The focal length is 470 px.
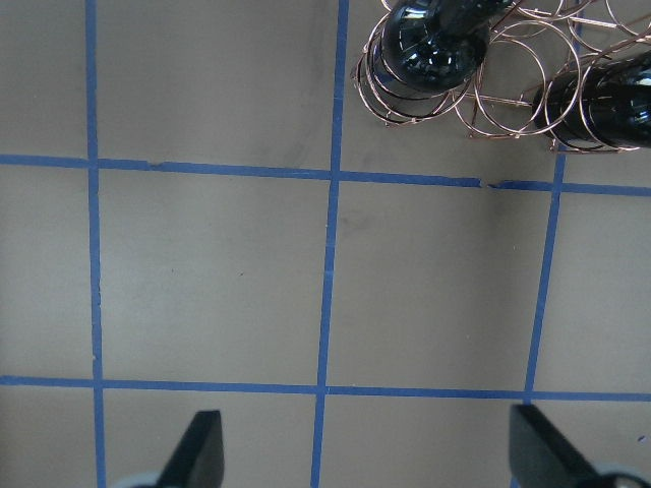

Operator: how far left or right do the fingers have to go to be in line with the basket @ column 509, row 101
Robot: 17.0 cm right.
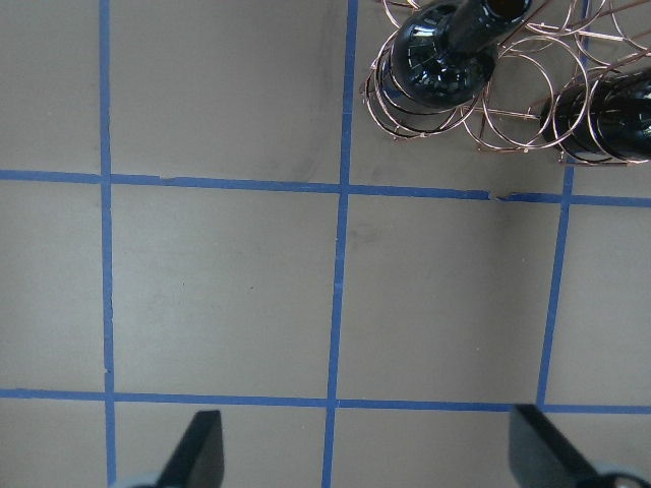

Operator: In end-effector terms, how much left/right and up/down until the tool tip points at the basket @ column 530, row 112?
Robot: 19.5 cm right, then 16.3 cm up.
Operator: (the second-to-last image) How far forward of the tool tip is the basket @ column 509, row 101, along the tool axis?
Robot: 33.1 cm.
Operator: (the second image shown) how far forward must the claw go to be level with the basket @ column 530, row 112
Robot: 33.7 cm.
